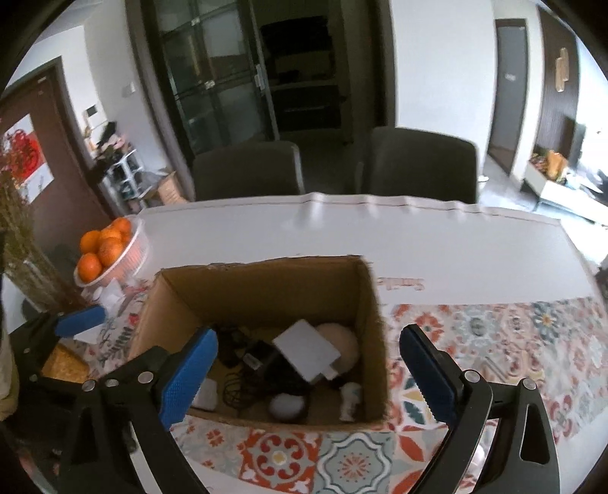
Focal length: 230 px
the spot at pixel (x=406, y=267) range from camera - 0.38 m
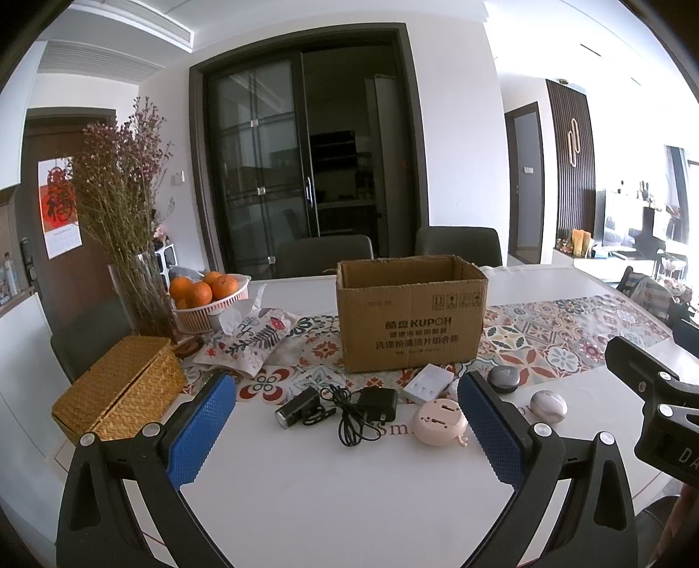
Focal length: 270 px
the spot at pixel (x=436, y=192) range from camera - 1.52 m
